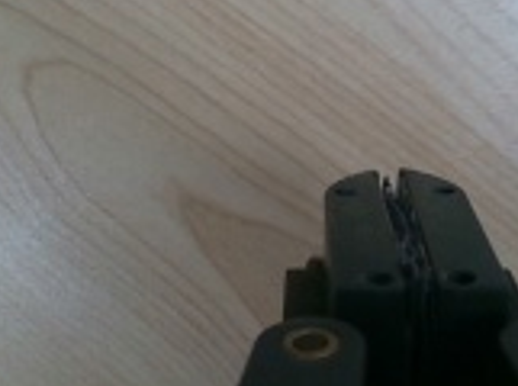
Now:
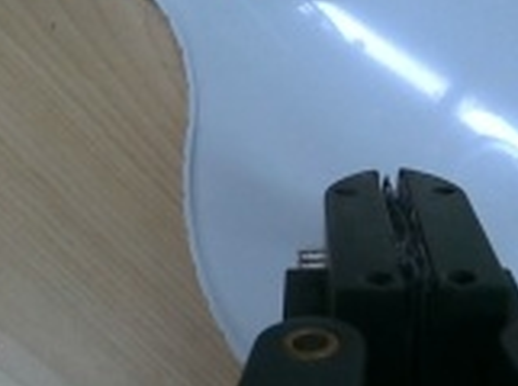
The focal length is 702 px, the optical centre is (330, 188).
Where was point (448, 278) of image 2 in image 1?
on the gripper
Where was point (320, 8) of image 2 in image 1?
out of view
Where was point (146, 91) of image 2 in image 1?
out of view
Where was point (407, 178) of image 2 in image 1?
on the gripper
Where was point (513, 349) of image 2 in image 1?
on the gripper
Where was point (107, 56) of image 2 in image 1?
out of view
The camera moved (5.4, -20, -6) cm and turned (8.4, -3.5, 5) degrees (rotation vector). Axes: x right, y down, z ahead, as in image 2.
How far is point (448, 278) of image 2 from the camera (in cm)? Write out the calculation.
Same point in image 1: it moves with the camera, so can't triangulate
Depth: about 8.4 cm
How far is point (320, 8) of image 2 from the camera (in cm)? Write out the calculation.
Same point in image 1: out of view, so can't triangulate
Depth: about 19.5 cm
